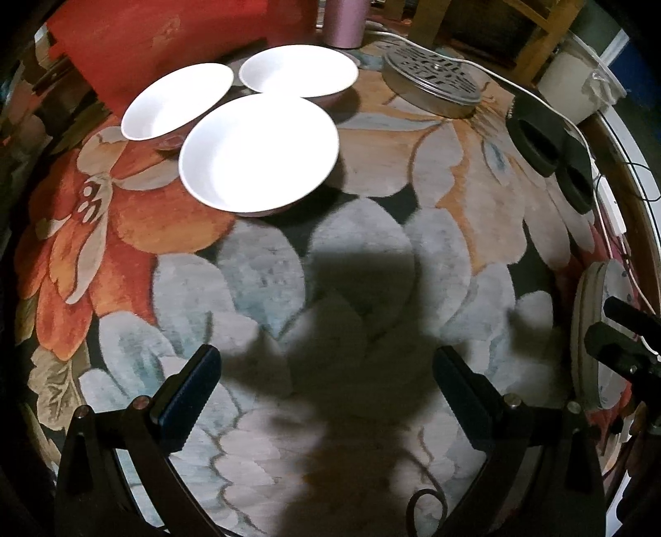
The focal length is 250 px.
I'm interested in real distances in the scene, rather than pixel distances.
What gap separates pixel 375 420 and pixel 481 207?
21.4cm

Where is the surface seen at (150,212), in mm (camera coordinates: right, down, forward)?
(-154, -54, 177)

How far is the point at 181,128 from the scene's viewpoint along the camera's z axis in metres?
0.15

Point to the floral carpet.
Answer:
(372, 256)

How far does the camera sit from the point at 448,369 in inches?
3.63

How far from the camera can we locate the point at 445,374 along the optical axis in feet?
0.31

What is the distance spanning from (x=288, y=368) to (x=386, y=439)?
0.09 metres

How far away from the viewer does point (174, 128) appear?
14.3 centimetres

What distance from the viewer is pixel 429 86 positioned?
207 mm

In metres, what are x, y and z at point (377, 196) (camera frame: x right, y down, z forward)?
(0.040, -0.065, 0.201)

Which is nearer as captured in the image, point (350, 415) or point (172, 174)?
point (350, 415)

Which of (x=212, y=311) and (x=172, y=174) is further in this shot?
(x=172, y=174)

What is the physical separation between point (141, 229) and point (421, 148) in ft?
0.90

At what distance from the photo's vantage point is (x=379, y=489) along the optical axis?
5.61 inches

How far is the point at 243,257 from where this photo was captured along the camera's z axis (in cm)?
17.7

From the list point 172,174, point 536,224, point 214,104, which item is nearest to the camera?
point 214,104

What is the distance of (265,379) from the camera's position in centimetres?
15.8

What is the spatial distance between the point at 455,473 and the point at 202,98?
1.358ft
